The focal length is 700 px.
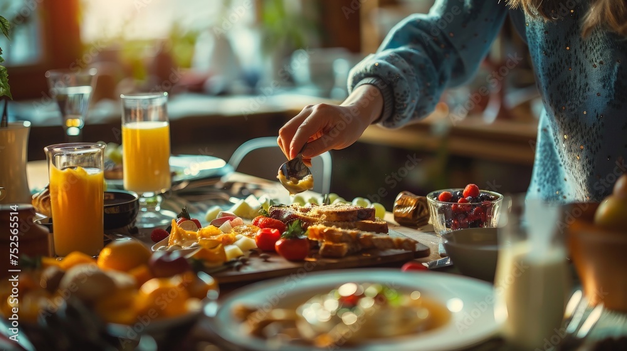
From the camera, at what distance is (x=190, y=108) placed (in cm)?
403

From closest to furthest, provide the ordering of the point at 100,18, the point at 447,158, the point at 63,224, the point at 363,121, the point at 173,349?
the point at 173,349, the point at 63,224, the point at 363,121, the point at 447,158, the point at 100,18

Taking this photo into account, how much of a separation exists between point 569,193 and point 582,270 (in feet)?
2.78

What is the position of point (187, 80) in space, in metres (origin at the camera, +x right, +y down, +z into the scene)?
(-0.85, -0.64, 4.71)

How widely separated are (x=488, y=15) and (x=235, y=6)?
3.45 meters

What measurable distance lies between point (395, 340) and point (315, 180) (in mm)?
1654

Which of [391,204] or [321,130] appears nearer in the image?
[321,130]

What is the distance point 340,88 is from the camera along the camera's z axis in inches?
165

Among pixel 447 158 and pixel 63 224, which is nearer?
pixel 63 224

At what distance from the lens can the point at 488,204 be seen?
1.38 meters

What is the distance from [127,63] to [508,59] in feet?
7.93

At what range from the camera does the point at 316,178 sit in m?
2.44

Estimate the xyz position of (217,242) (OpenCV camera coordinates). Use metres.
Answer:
(-0.17, 0.12, 1.26)

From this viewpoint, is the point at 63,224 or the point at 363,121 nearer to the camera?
the point at 63,224

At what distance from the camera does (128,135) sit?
1.97m

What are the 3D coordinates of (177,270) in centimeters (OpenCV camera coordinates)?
(-19, 13, 98)

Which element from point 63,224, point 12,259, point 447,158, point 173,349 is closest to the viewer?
point 173,349

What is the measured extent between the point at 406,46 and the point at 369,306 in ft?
3.59

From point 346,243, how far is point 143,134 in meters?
0.91

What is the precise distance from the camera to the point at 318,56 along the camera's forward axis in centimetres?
446

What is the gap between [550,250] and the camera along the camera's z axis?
2.65 feet

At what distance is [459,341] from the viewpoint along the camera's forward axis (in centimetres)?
78

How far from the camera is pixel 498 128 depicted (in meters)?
3.35
